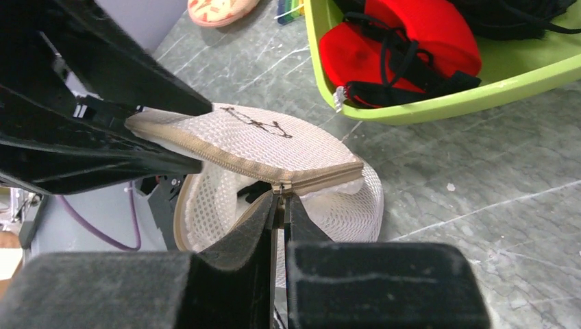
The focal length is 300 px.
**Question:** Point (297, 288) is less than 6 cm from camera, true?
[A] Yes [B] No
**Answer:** [A]

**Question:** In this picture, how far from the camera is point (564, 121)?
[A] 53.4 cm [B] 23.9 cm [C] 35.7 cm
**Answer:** [B]

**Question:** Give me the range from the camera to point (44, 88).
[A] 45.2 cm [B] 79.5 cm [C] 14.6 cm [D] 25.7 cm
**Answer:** [C]

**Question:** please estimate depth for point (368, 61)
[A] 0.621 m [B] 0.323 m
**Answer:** [B]

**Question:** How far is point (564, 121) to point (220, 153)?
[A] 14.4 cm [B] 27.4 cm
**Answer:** [B]

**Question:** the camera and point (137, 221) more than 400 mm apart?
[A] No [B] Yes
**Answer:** [B]

